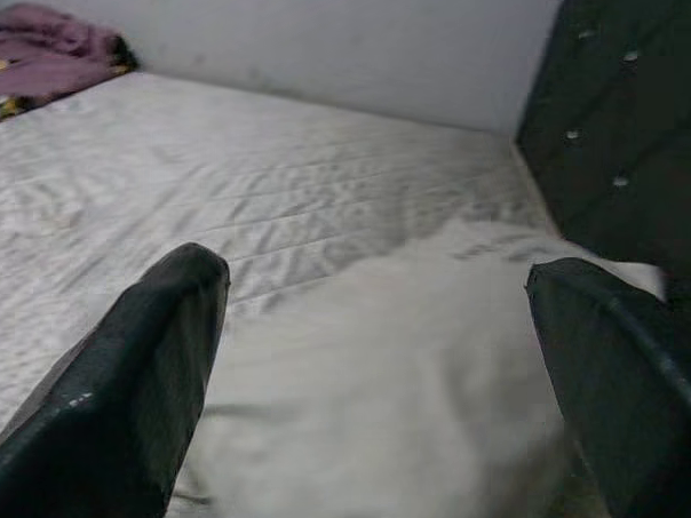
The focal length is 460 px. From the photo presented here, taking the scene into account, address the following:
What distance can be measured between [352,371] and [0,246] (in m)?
0.628

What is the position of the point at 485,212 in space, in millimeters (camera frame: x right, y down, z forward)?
(304, -102, 1016)

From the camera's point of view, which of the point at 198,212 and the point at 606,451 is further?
the point at 198,212

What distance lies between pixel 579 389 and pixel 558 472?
386 millimetres

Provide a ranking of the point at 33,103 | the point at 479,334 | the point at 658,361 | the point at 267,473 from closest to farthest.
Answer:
1. the point at 658,361
2. the point at 267,473
3. the point at 479,334
4. the point at 33,103

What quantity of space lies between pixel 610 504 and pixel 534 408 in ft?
1.192

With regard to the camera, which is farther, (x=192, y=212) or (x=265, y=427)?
(x=192, y=212)

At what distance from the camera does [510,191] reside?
111.8cm

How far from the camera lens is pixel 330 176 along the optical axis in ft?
3.464

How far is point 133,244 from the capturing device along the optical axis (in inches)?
29.79

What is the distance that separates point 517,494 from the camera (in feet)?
1.157

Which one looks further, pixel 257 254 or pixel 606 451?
pixel 257 254

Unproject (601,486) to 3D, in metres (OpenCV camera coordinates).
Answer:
(0.042, 0.038, 0.078)

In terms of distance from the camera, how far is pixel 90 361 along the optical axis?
6.0 centimetres

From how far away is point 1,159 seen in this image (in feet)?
3.058

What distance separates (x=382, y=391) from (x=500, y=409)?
10.0 cm

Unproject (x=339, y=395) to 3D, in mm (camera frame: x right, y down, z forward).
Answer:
(-5, 111, 382)

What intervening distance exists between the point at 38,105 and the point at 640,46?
132.8 centimetres

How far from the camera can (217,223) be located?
2.742 feet

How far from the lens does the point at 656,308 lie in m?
0.074

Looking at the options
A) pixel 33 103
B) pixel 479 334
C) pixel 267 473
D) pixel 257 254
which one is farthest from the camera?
pixel 33 103

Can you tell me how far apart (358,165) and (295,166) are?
15.4cm

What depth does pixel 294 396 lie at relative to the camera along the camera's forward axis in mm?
388
